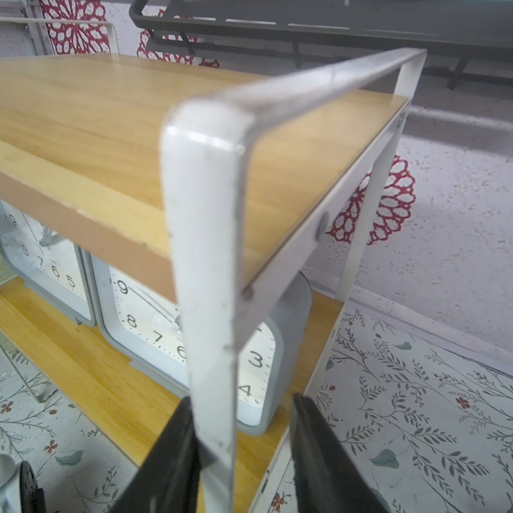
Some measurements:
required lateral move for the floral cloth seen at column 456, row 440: Right
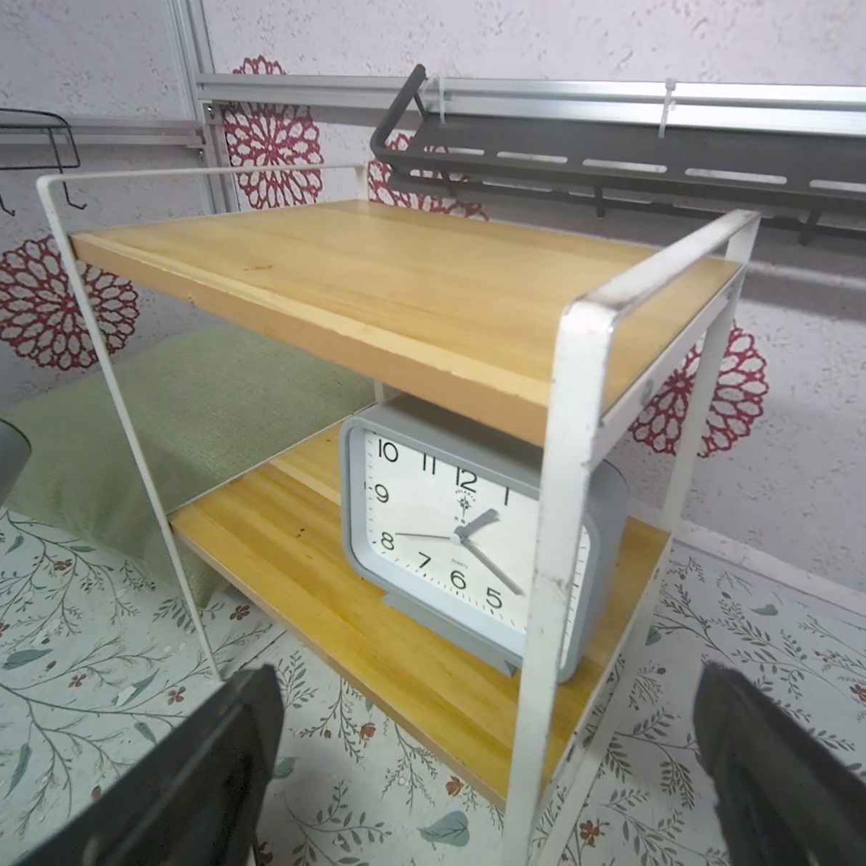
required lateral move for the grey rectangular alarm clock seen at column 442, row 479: Left
